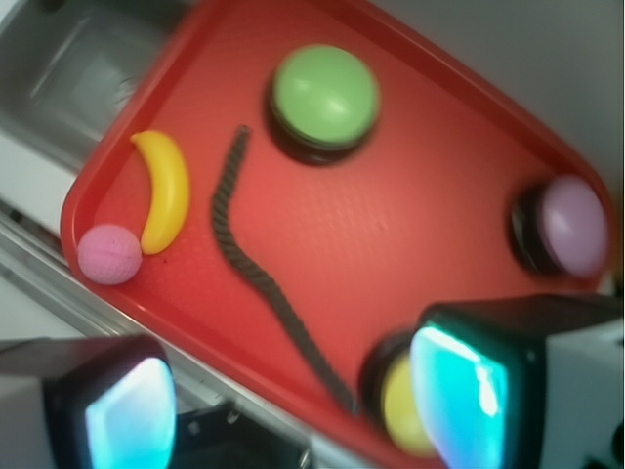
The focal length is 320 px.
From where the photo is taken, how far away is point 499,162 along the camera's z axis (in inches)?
10.54

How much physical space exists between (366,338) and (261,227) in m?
0.116

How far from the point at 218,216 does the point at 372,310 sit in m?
0.135

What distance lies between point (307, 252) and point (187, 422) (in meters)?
0.146

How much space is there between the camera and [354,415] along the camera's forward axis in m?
0.236

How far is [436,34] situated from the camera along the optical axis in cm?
26.1

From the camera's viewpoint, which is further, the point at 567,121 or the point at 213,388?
the point at 567,121

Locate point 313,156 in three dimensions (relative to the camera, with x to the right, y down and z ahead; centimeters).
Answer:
(1.3, -6.3, 24.5)

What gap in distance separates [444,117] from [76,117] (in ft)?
0.960

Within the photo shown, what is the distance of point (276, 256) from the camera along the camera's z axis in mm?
239

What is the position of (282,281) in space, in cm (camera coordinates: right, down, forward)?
(-1.0, 3.1, 23.8)

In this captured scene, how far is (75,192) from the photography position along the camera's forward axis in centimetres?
21.5

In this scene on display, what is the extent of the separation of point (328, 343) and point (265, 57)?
0.226m

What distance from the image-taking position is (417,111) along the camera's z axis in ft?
0.857

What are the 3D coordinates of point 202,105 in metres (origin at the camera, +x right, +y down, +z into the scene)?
(-0.071, -0.101, 0.240)

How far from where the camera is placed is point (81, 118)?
232 millimetres

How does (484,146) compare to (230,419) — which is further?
(484,146)

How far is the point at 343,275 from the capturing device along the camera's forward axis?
0.802ft

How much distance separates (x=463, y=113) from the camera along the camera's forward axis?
26.7cm
